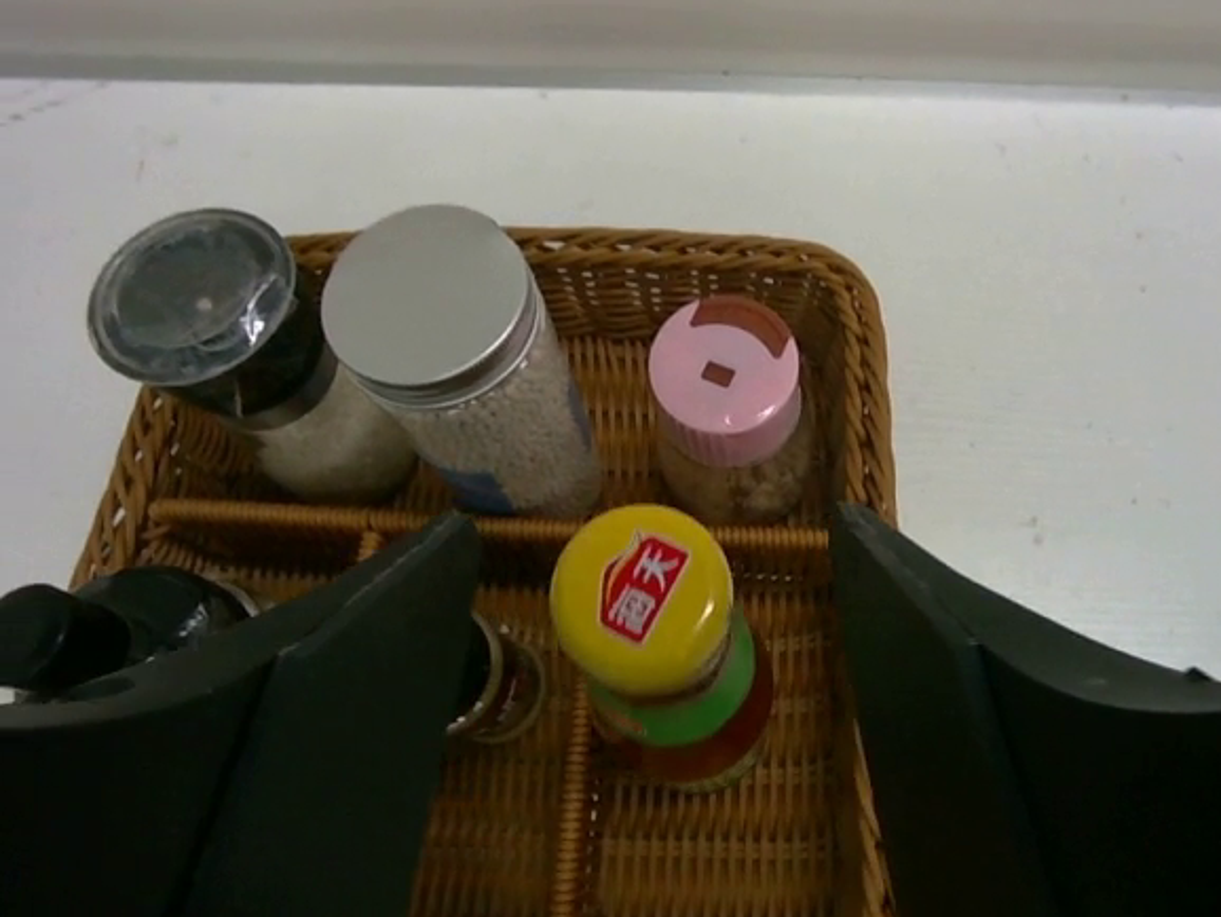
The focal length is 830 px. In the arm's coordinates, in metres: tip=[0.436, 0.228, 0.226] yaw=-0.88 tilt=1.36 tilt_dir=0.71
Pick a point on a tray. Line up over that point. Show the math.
Tray: pixel (641, 841)
Going straight down, the gripper lands at: (701, 706)
Offset right in the picture ~ -0.023 m
Offset up in the picture ~ -0.048 m
Picture right, in the arm's axes = (cos(yaw), sin(yaw)) = (cos(-0.88), sin(-0.88)) = (0.637, -0.771)
Picture up, in the arm's axes = (-sin(yaw), cos(yaw)) = (0.771, 0.637)
Move = offset right * picture right + offset up * picture up = -0.023 * (0.637, -0.771) + (-0.048) * (0.771, 0.637) = (-0.052, -0.013) m
Goal = tip + move = (0.436, 0.228) + (-0.052, -0.013) = (0.384, 0.215) m
Distance to move = sqrt((-0.052)**2 + (-0.013)**2) = 0.054 m
Lined up before moving (within 0.02 m)? 0.054 >= 0.02, so no
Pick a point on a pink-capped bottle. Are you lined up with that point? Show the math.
Pink-capped bottle: pixel (734, 419)
Going straight down, the gripper lands at: (701, 706)
Offset right in the picture ~ 0.015 m
Offset up in the picture ~ 0.064 m
Picture right, in the arm's axes = (cos(yaw), sin(yaw)) = (cos(-0.88), sin(-0.88)) = (0.637, -0.771)
Picture up, in the arm's axes = (-sin(yaw), cos(yaw)) = (0.771, 0.637)
Move = offset right * picture right + offset up * picture up = 0.015 * (0.637, -0.771) + 0.064 * (0.771, 0.637) = (0.059, 0.029) m
Goal = tip + move = (0.436, 0.228) + (0.059, 0.029) = (0.495, 0.257) m
Distance to move = sqrt(0.059**2 + 0.029**2) = 0.066 m
Lined up (within 0.02 m)? 0.066 >= 0.02, so no
